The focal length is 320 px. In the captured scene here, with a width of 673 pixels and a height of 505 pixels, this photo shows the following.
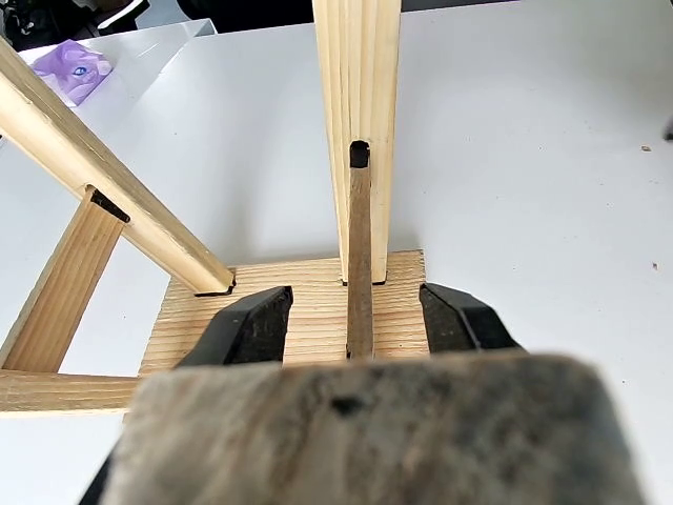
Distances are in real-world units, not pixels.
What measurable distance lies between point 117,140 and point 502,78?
527 millimetres

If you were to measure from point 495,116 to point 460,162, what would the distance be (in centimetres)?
7.6

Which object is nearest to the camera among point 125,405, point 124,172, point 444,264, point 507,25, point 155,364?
point 125,405

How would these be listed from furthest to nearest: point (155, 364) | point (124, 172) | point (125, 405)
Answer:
point (155, 364), point (124, 172), point (125, 405)

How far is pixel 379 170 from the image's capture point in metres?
0.15

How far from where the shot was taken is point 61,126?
145 mm

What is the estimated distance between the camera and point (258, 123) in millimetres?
427

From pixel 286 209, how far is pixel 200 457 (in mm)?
315

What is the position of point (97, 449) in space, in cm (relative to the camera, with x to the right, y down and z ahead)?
(-20.0, 14.1, 25.4)

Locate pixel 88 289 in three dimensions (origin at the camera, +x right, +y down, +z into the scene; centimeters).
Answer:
(-13.0, 0.8, 16.1)

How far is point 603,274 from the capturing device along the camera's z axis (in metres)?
0.25

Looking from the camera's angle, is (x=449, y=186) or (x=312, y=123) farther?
(x=312, y=123)

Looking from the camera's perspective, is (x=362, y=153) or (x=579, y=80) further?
(x=579, y=80)

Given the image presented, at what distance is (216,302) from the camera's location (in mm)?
244

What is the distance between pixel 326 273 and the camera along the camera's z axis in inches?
10.94

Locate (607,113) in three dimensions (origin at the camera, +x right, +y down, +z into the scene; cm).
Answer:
(26.0, -16.1, 31.9)

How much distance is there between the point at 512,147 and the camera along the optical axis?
322 mm

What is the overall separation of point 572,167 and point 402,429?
343 mm

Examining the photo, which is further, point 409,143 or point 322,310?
point 409,143

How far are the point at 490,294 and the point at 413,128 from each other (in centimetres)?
21.5

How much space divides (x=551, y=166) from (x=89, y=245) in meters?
0.36

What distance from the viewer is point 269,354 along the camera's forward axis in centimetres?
9.2

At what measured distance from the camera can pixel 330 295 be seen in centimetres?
26.4
